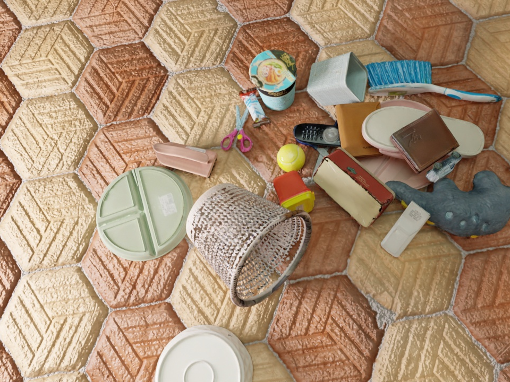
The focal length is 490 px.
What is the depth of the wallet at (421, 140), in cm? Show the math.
Edge pixels: (403, 155), (447, 126)
Physical span parallel to the image plane ≈ 11.1 cm
Apparent span = sqrt((447 - 403)^2 + (155 - 126)^2) = 53 px
Distance = focal length * physical span / apparent span = 490 * 11.1 / 53 = 102.6 cm
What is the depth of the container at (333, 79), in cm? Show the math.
Edge pixels: (308, 79), (367, 79)
Physical span parallel to the image plane ≈ 13.7 cm
Apparent span = 367 - 308 = 59 px
Distance = focal length * physical span / apparent span = 490 * 13.7 / 59 = 113.8 cm
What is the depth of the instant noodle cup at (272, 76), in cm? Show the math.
Edge pixels: (273, 50), (273, 110)
Physical span parallel to the image plane ≈ 14.1 cm
Apparent span = 110 - 50 = 60 px
Distance = focal length * physical span / apparent span = 490 * 14.1 / 60 = 115.2 cm
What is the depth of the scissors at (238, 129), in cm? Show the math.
Edge pixels: (238, 106), (238, 148)
Physical span parallel to the image plane ≈ 10.1 cm
Apparent span = 148 - 106 = 42 px
Distance = focal length * physical span / apparent span = 490 * 10.1 / 42 = 117.8 cm
